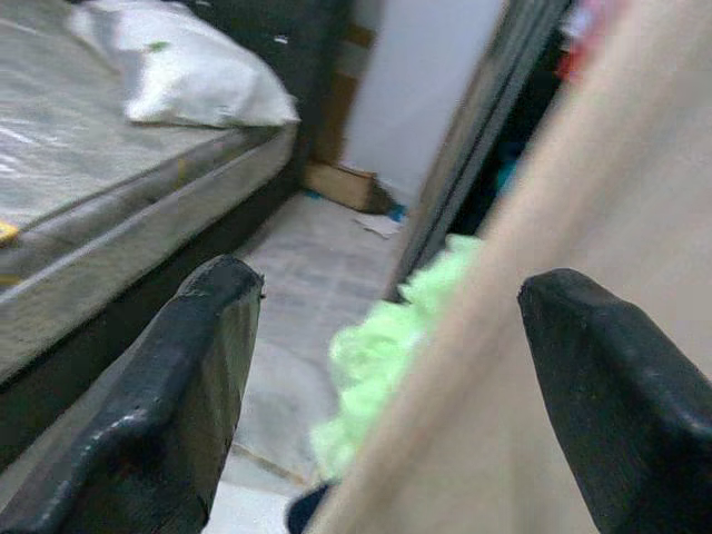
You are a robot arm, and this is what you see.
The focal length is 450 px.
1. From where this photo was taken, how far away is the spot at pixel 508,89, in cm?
87.6
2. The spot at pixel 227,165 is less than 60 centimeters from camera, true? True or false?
False.
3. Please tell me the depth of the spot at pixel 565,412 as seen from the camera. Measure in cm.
8.5
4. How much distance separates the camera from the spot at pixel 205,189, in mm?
1004
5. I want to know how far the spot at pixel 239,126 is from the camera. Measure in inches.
43.8
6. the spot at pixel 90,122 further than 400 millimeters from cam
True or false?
True.
